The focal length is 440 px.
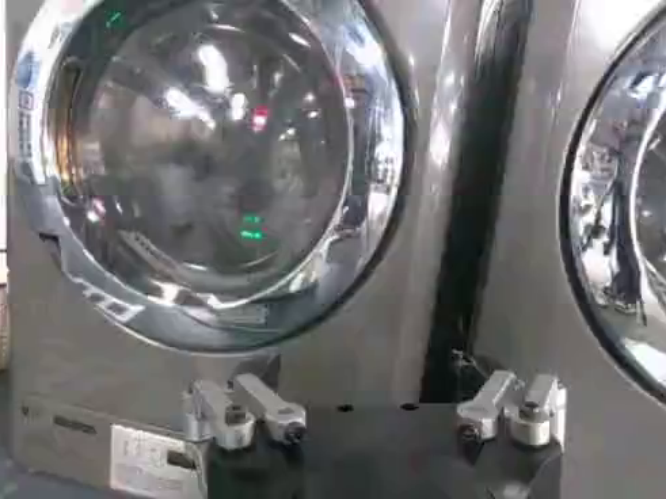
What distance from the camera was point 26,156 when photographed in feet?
2.02

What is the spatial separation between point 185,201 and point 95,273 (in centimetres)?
16.1

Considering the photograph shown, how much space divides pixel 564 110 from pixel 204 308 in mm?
571

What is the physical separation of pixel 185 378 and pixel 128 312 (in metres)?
0.14

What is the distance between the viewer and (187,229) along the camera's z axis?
676 mm

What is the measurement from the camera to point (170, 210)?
0.68 meters

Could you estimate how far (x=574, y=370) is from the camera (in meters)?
0.62

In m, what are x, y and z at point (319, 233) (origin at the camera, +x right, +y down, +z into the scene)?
(-0.019, -0.022, 0.635)

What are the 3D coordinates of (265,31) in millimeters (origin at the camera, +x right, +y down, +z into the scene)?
(-92, -297, 608)

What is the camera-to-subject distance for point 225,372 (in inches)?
26.41

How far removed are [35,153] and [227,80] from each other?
10.96 inches

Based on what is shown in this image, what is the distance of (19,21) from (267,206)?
437 millimetres

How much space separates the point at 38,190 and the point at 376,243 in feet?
1.56

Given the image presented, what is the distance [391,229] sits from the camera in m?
0.63

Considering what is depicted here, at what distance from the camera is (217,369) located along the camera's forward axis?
0.67 m

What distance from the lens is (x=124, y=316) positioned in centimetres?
63.5

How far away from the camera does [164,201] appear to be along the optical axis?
674 mm

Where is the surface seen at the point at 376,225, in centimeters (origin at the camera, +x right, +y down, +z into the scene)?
(6.1, -3.3, 62.0)
